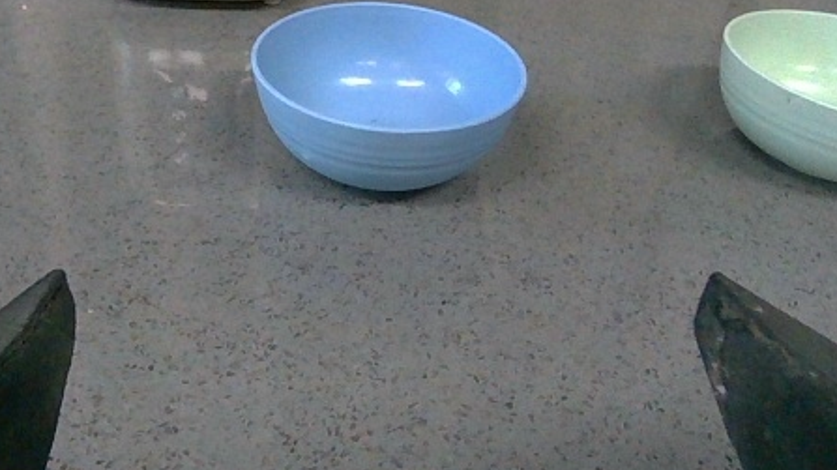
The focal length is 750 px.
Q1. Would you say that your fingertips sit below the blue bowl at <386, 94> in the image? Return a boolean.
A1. true

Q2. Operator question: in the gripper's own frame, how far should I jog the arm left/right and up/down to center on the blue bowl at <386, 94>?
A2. right 3.7cm, down 12.3cm

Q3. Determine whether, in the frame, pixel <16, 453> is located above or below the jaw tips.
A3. below

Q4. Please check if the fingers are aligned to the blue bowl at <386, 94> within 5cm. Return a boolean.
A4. false

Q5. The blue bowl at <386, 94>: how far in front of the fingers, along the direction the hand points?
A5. 31.2cm

